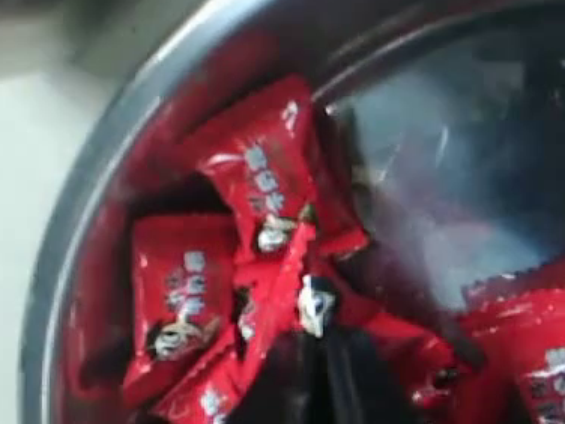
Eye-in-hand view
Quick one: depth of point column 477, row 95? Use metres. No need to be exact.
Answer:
0.14 metres or so.
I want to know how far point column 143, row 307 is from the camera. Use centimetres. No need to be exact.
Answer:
It's 16 centimetres away.
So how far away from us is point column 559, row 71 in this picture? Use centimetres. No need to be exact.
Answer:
About 14 centimetres from the camera.
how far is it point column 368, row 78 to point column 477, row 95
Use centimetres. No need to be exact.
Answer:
Close to 2 centimetres.
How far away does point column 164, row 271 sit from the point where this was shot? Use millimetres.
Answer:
155 millimetres from the camera.
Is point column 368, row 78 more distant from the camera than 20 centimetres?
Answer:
no
